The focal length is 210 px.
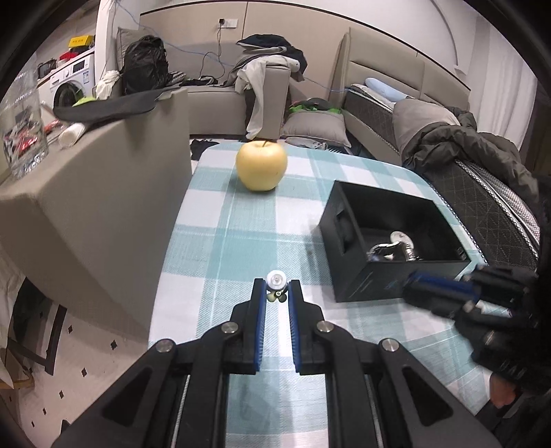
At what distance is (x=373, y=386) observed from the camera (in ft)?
0.19

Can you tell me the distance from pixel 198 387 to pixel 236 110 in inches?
50.97

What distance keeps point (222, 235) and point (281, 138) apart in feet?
4.19

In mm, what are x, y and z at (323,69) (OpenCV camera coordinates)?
(416, -1435, 1397)

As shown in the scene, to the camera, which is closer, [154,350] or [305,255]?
[154,350]

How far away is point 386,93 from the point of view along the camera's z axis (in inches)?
43.83

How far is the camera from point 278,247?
0.798 feet

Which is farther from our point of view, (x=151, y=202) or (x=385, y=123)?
(x=385, y=123)

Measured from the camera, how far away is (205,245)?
23.0 cm

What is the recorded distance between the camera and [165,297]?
0.18 metres

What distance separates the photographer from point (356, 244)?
17.3cm

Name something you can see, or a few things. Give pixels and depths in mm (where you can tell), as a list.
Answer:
- grey cushioned block (86, 186)
- open black box (365, 279): 170 mm
- silver metal watch (396, 246): 229 mm
- black backpack (145, 69)
- washing machine (69, 86)
- dark jacket (461, 151)

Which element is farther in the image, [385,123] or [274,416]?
[385,123]

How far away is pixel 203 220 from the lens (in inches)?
10.08

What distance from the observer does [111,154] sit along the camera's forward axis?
16.0 cm

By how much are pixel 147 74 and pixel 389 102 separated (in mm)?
1545

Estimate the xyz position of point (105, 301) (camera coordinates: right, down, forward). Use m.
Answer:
(-0.207, 0.082, 0.188)

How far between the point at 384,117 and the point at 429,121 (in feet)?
1.32
